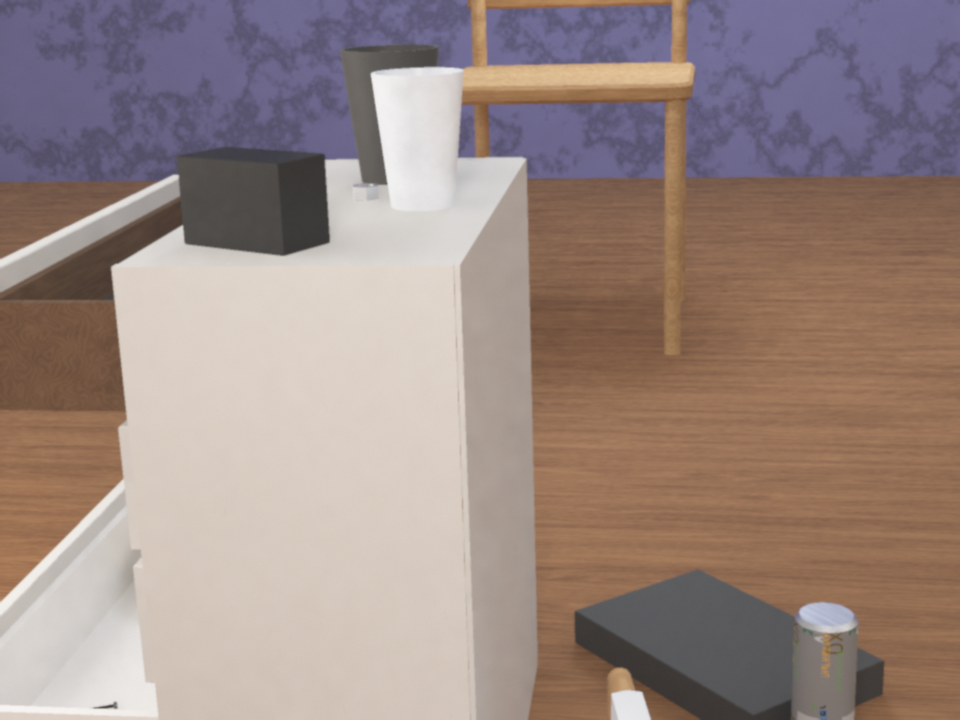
Weighing point (538,370) against the nut at (365,191) for camera distance, the nearer is the nut at (365,191).
Weighing the cup at (419,134) against the box at (707,648) for camera distance, the nearer is the cup.
Weighing point (723,602) against point (710,413) for camera distance, the nearer is point (723,602).
